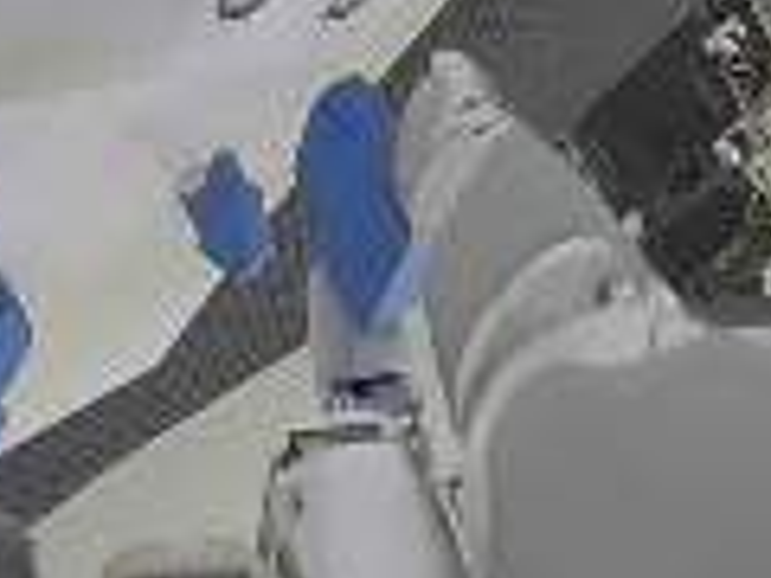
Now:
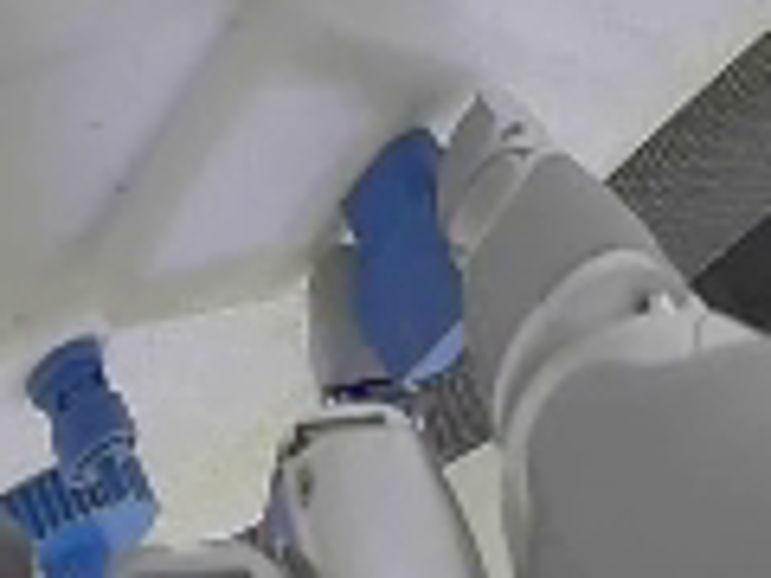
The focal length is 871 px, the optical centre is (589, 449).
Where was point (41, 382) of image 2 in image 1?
out of view
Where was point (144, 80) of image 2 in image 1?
out of view
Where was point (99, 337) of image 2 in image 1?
out of view
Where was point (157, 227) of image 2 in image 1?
out of view
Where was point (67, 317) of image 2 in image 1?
out of view
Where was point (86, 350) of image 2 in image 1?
out of view
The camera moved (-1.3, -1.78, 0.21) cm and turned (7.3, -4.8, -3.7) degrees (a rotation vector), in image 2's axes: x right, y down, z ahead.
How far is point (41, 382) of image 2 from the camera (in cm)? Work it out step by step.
In image 1: out of view, so can't triangulate
Depth by eye ≈ 12.6 cm
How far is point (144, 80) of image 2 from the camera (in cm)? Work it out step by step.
In image 1: out of view, so can't triangulate
Depth by eye ≈ 8.9 cm
